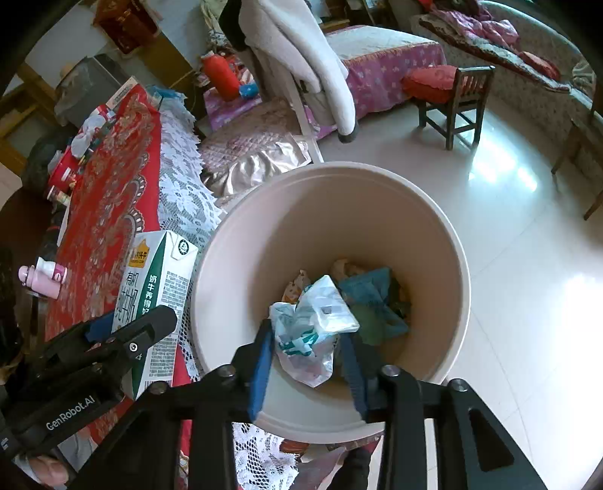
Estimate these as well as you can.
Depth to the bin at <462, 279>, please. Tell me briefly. 14.6 centimetres or so.
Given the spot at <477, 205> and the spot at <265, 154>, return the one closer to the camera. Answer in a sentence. That's the spot at <265, 154>.
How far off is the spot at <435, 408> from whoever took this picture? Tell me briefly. Around 5.6 centimetres.
